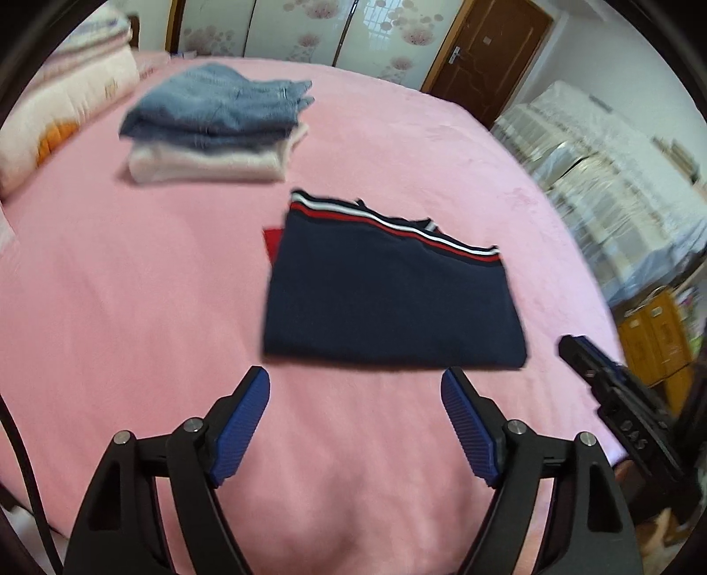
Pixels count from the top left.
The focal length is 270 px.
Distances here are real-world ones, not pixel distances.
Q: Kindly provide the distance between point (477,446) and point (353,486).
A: 15.9 centimeters.
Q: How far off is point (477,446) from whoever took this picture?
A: 7.1 centimeters.
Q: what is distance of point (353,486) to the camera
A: 18.5 centimeters.
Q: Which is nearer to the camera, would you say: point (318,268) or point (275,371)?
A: Point (275,371).
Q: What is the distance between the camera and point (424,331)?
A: 28.3 centimeters.
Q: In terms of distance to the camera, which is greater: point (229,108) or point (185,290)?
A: Point (229,108).
